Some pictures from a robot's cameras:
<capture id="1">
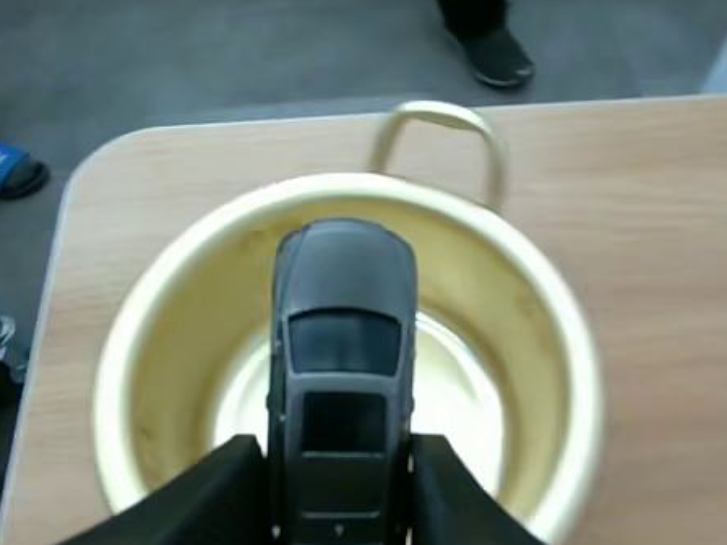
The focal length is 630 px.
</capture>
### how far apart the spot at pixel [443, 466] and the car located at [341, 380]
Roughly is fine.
0.02 meters.

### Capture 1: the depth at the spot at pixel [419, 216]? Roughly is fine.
0.25 meters.

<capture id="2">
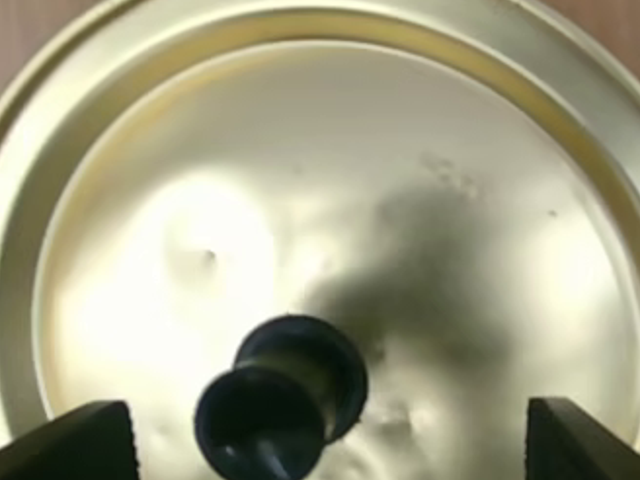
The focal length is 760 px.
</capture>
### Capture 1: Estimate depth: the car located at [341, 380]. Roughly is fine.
0.10 meters.

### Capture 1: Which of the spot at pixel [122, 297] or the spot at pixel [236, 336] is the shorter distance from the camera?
The spot at pixel [236, 336].

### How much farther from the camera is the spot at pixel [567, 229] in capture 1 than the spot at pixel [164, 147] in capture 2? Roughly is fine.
0.16 meters.

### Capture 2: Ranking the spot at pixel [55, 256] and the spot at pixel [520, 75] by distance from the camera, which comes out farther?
The spot at pixel [55, 256].

